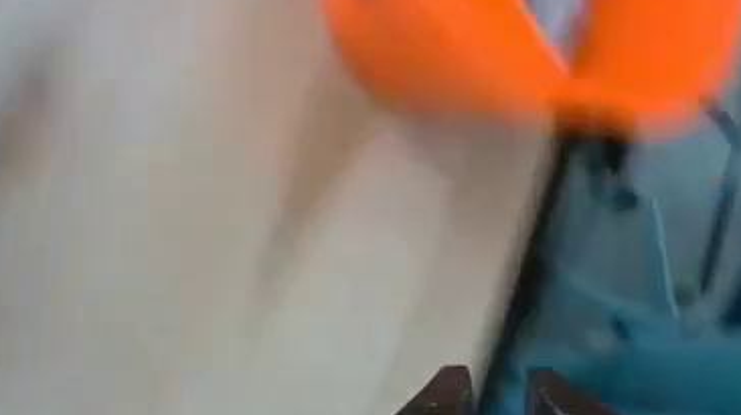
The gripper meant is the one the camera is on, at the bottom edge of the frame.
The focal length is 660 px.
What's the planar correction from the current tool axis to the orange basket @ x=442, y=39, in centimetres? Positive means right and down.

-1.1, -5.8

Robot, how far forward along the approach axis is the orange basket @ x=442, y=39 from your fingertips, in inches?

5.2

